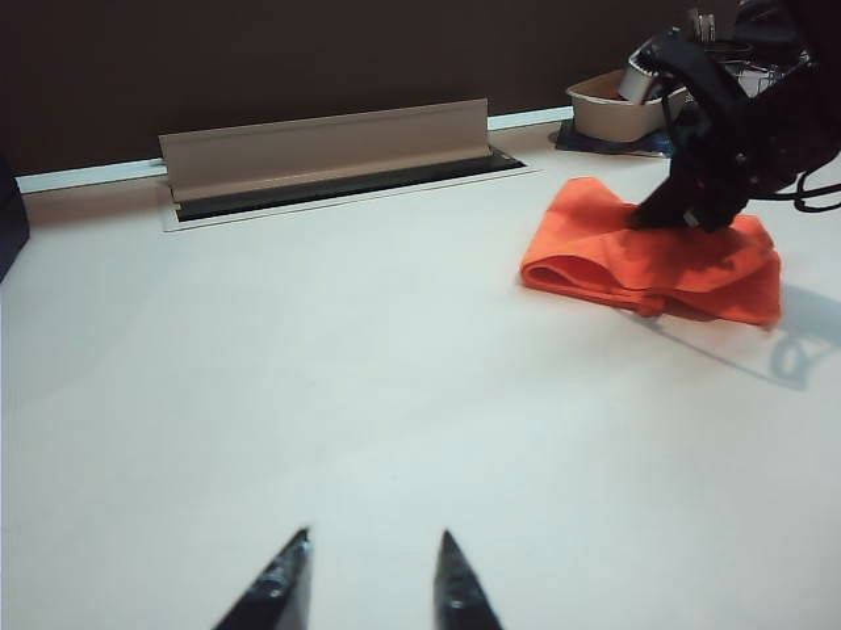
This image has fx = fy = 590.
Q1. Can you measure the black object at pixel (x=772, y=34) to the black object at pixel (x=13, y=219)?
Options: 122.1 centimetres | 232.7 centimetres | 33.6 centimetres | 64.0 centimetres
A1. 122.1 centimetres

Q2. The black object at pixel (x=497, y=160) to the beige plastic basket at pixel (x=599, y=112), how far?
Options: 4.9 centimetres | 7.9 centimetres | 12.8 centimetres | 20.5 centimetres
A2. 12.8 centimetres

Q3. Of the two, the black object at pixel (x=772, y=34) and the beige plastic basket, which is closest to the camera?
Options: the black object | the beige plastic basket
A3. the beige plastic basket

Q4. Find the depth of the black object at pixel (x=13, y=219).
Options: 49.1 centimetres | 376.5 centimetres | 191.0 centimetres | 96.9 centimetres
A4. 49.1 centimetres

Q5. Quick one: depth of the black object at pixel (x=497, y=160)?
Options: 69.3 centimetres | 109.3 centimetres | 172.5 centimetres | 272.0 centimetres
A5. 69.3 centimetres

